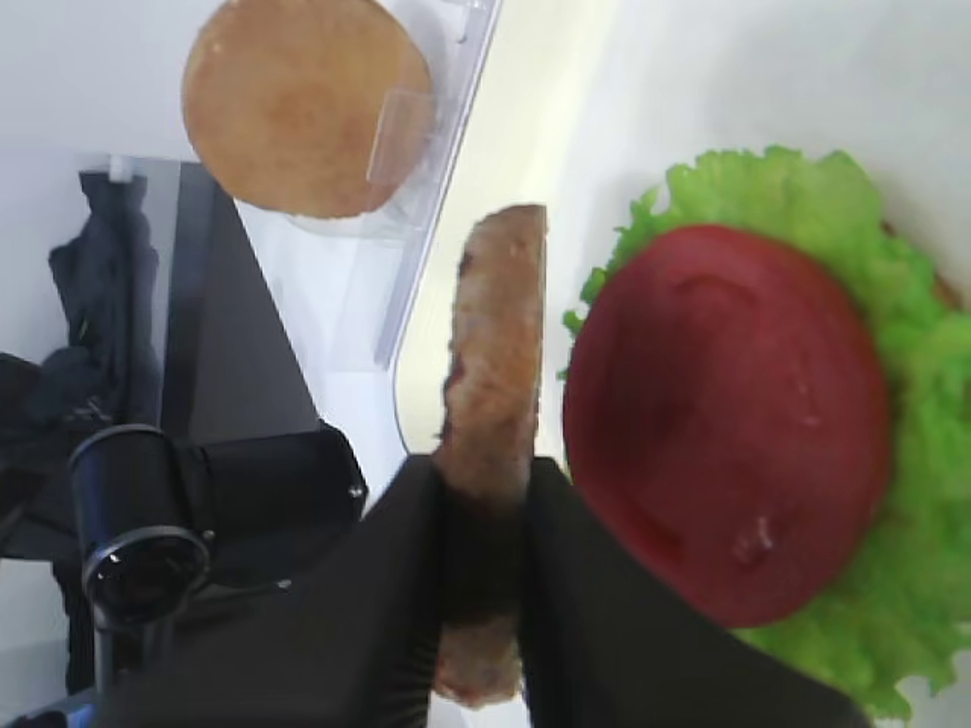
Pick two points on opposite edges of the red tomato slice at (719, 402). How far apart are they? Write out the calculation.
Real size ~ 7.6 cm
Endpoints: (604, 287), (858, 541)
Apparent size = sqrt((858 - 604)**2 + (541 - 287)**2) = 359 px
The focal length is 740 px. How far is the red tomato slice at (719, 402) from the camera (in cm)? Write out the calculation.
Distance = focal length * real size / apparent size = 740 * 7.6 / 359 = 15.7 cm
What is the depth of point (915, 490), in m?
0.121
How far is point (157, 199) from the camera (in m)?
1.075
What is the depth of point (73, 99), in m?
0.649
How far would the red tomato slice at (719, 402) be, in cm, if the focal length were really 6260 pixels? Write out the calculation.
Distance = focal length * real size / apparent size = 6260 * 7.6 / 359 = 132.5 cm
